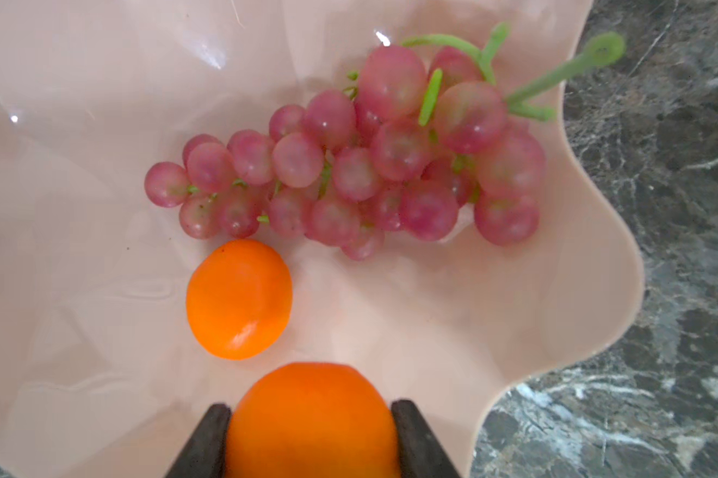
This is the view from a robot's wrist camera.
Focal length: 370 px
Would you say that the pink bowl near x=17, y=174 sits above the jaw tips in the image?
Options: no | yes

yes

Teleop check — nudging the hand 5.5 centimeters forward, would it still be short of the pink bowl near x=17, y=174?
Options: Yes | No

Yes

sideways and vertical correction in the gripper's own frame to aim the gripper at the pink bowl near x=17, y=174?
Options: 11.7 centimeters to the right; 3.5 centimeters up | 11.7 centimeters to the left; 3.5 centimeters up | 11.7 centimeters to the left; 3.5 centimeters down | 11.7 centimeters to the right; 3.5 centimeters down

11.7 centimeters to the left; 3.5 centimeters up

